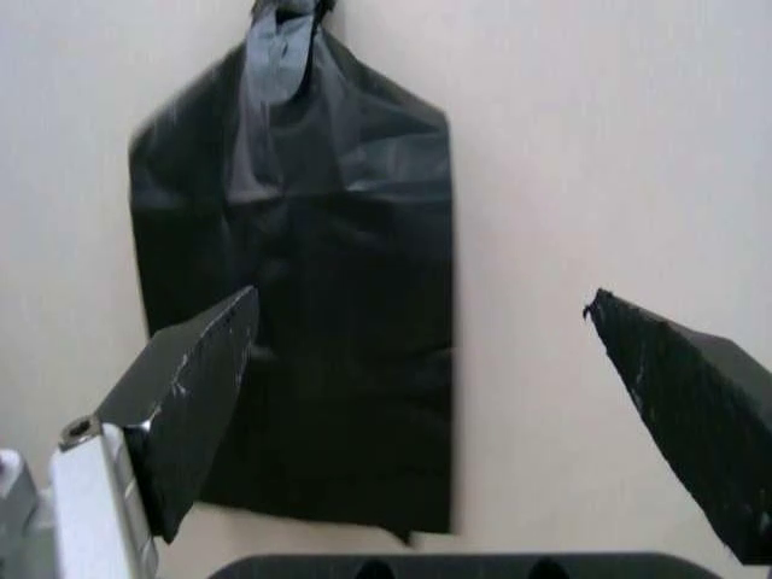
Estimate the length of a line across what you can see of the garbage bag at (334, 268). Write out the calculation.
True size ≈ 29.2 cm
Opposite edges: (139, 268), (451, 268)
Apparent size = 451 - 139 = 312 px
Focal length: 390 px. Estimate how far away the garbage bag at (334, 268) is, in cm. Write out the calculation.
Depth = focal length * true size / apparent size = 390 * 29.2 / 312 = 36.5 cm
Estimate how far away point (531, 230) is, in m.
0.381
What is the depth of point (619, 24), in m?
0.340
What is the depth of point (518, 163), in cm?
37.4
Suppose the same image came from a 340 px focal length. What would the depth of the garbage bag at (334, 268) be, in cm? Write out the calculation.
Depth = focal length * true size / apparent size = 340 * 29.2 / 312 = 31.8 cm
